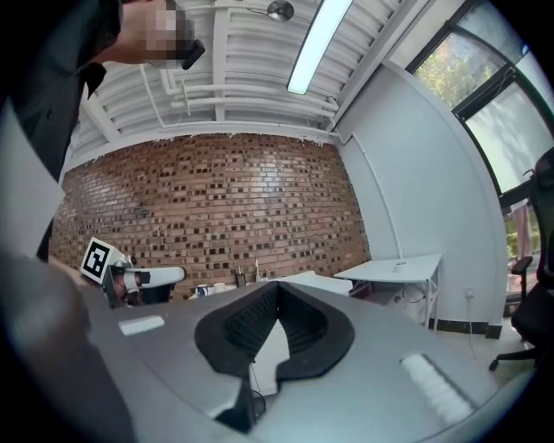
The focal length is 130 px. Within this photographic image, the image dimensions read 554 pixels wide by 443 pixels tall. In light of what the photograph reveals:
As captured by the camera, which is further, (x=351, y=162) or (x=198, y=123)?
(x=351, y=162)

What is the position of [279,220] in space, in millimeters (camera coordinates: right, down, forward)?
(-4, 25, 1221)

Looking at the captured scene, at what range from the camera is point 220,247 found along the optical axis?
3.361 ft

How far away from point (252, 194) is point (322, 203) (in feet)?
2.478

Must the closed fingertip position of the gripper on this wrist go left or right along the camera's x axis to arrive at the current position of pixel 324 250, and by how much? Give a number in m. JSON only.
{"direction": "right", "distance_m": 0.452}

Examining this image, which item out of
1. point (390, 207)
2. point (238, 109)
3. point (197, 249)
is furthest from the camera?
point (238, 109)

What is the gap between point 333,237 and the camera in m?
1.319

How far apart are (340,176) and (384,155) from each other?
2.000 feet

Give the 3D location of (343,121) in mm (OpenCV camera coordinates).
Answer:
(937, -1415, 1568)

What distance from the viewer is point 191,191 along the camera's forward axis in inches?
42.61

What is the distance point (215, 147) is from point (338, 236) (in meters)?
1.666

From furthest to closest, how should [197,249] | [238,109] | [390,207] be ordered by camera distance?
1. [238,109]
2. [390,207]
3. [197,249]

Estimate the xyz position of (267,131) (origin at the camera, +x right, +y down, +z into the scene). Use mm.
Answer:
(-163, -1124, 1522)

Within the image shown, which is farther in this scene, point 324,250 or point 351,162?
point 351,162

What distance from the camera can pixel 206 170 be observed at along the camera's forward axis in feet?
3.851

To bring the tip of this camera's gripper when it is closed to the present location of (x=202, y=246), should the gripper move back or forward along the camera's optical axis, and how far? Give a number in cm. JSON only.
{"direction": "forward", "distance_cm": 88.1}

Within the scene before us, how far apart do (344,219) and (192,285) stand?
163.3 cm

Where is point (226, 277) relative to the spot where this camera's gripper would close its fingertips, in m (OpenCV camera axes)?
(-0.425, 0.434, 0.864)

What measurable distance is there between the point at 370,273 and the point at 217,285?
1192 millimetres

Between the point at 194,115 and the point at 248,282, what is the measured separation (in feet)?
7.242

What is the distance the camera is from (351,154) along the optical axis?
60.99 inches

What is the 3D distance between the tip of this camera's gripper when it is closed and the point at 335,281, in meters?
0.897

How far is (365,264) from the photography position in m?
1.251

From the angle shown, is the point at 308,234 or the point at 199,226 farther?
the point at 308,234

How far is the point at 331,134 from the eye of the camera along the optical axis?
5.365ft

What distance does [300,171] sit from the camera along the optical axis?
1452 mm

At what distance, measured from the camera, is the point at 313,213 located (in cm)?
133.7
